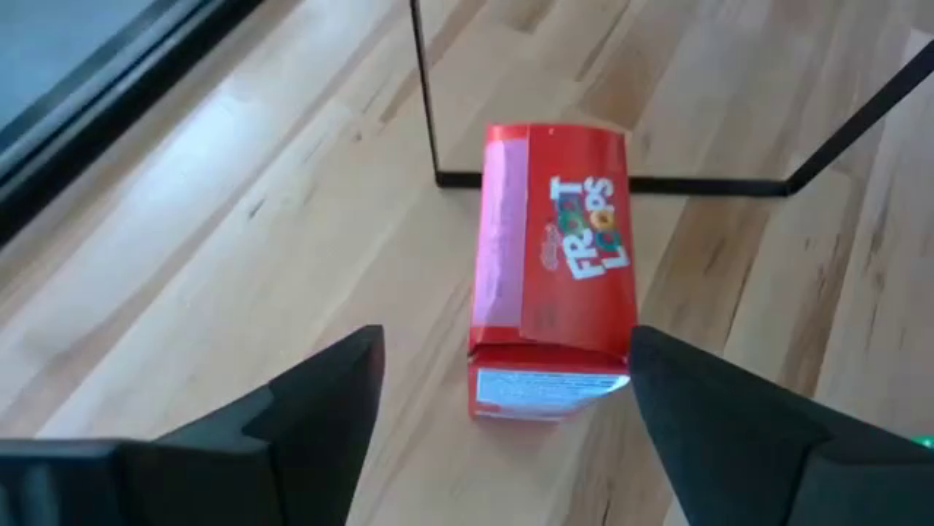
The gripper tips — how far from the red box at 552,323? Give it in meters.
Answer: 0.011 meters.
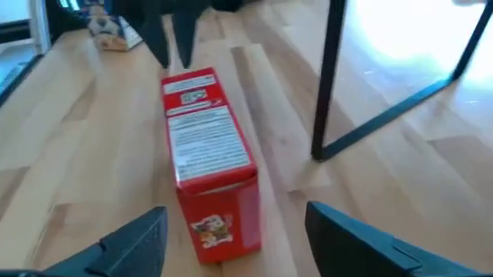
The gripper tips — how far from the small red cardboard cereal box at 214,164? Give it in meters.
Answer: 0.038 meters.
